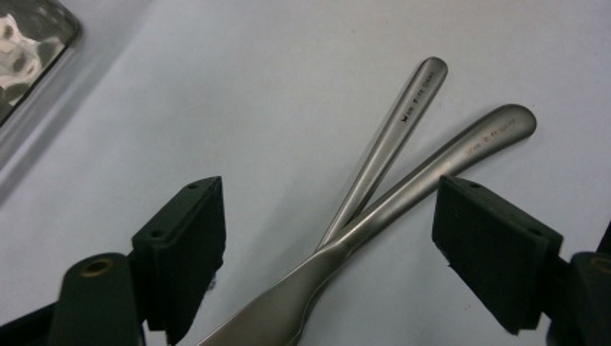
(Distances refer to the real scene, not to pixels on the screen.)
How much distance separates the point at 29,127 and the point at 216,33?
10.2 cm

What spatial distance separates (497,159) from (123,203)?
17.5 cm

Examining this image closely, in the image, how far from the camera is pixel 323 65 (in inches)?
6.06

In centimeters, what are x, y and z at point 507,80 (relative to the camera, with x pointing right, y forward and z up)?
(9.8, 15.0, 4.5)

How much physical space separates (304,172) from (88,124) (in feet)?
0.355

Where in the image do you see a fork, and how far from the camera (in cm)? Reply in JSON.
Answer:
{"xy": [382, 137], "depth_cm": 14.6}

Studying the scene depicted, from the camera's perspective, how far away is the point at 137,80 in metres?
0.155

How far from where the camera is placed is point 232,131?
149 millimetres

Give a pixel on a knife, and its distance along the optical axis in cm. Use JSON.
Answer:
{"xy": [402, 183], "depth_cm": 14.1}

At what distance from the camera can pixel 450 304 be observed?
0.133 m

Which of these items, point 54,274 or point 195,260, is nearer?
point 195,260

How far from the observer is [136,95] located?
0.154m

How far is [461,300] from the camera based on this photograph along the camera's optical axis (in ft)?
0.439

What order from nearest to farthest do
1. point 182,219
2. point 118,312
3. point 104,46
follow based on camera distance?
point 118,312
point 182,219
point 104,46

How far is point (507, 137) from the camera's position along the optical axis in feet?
0.460

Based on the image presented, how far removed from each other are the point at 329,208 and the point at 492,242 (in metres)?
0.075

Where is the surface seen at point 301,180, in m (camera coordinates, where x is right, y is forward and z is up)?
(-0.002, 0.144, -0.003)

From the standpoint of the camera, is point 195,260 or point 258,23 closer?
point 195,260

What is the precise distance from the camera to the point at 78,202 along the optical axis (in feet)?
0.474
